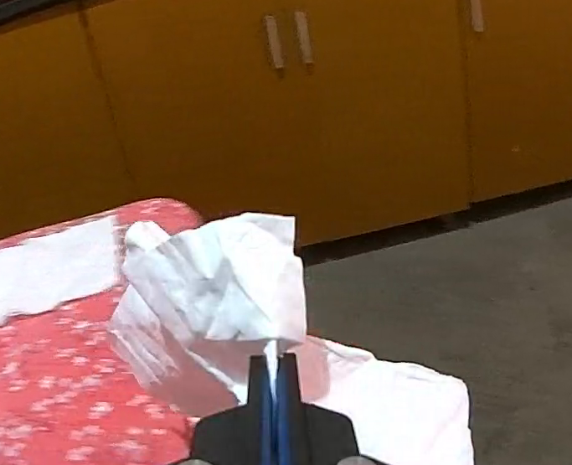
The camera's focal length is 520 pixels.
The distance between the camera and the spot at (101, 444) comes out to 9.9 inches.
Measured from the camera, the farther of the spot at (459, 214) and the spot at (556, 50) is the spot at (459, 214).
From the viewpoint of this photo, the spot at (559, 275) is 40.3 inches away.
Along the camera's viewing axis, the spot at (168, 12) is 35.4 inches out.
